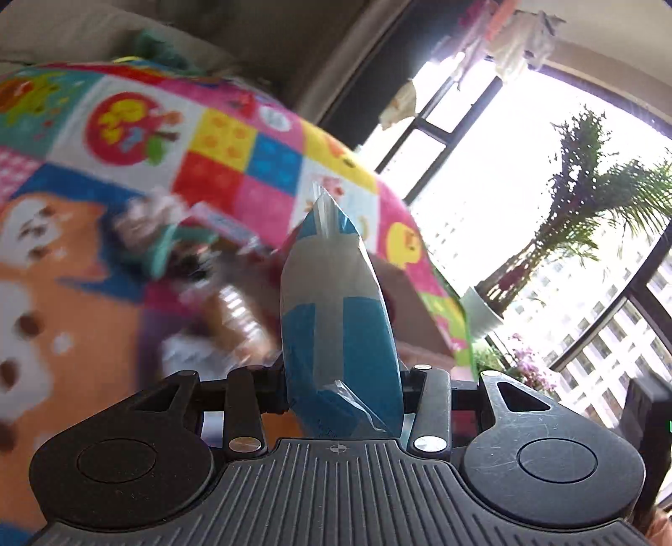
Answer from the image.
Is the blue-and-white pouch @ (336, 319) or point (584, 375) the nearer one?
the blue-and-white pouch @ (336, 319)
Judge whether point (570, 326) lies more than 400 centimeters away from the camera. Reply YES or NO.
NO
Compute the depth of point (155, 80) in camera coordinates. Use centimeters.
37.9 centimeters
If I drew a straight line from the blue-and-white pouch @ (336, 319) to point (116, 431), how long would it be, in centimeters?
7.8 centimeters
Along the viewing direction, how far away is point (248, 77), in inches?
35.1 inches
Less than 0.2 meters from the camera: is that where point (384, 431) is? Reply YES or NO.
YES
